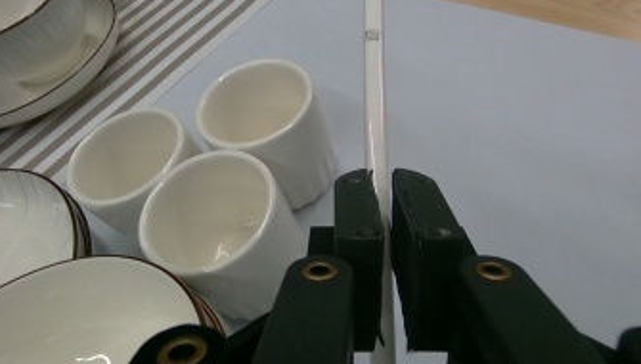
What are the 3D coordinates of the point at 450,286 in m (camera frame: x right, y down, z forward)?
(0.024, 0.019, 0.074)

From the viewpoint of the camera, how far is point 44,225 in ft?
0.894

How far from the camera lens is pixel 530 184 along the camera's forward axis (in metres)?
0.230

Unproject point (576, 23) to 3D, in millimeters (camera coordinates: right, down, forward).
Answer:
(205, -127, 318)

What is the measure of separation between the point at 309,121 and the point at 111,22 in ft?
0.857

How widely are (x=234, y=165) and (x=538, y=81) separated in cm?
20.8

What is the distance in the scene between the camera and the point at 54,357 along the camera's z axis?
0.563 ft

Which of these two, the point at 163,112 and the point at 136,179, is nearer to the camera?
the point at 163,112

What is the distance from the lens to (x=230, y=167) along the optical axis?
205mm

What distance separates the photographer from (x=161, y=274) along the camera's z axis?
6.05 inches

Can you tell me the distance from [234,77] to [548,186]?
7.37 inches

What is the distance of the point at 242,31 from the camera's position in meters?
0.375

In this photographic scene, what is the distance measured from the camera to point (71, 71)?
0.381 meters

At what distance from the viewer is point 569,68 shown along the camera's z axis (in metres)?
0.271

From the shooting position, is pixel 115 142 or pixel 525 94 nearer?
pixel 115 142

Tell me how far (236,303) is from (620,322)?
178 millimetres

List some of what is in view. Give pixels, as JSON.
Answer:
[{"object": "thin white chopstick", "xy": [374, 75]}]

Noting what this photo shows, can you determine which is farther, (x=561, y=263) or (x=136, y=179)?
(x=136, y=179)
